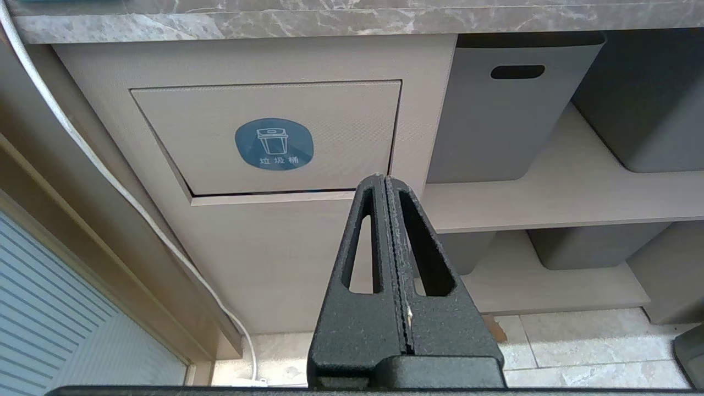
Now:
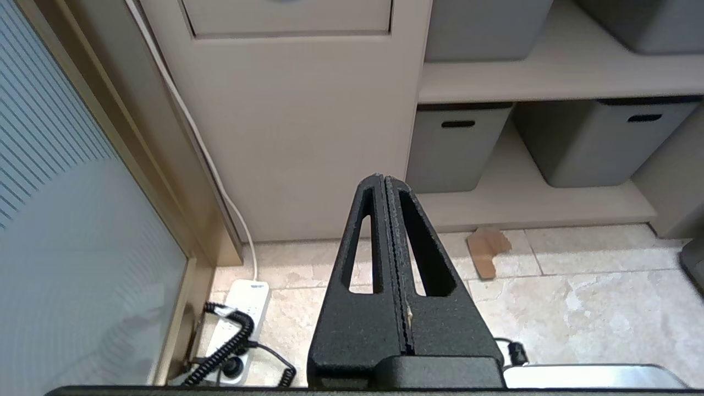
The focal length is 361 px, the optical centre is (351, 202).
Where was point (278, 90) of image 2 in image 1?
[276, 234]
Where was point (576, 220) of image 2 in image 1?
[571, 306]
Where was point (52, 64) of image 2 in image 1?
[53, 260]
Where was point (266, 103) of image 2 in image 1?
[264, 243]
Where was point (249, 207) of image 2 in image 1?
[248, 311]
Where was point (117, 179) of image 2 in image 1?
[117, 330]
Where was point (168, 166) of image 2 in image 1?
[167, 298]
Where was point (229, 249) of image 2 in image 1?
[226, 346]
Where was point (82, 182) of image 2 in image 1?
[82, 358]
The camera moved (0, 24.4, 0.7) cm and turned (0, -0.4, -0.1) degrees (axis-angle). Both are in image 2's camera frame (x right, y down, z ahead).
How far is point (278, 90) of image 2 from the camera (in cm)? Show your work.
Match in image 1: (276, 234)
Lens distortion: small
With the camera's turn undone = (276, 234) rotated by (0, 0.4, 0.1) degrees = (279, 234)
Shift in y = 234 - 90 = 144 px
Pixels from centre = 234 - 202 = 32 px
Depth = (focal length * move down - pixels from centre * move ahead) / shift = (361 * 24.4 - 32 * 0.7) / 144 = (8808.4 - 22.4) / 144 = 8786 / 144 = 61.0 cm
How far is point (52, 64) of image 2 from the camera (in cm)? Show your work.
Match in image 1: (53, 260)
Lens distortion: small
With the camera's turn undone = (53, 260) rotated by (0, 0.4, 0.1) degrees = (57, 259)
Shift in y = 259 - 64 = 195 px
Pixels from centre = 259 - 202 = 57 px
Depth = (focal length * move down - pixels from centre * move ahead) / shift = (361 * 24.4 - 57 * 0.7) / 195 = (8808.4 - 39.9) / 195 = 8768.5 / 195 = 45.0 cm
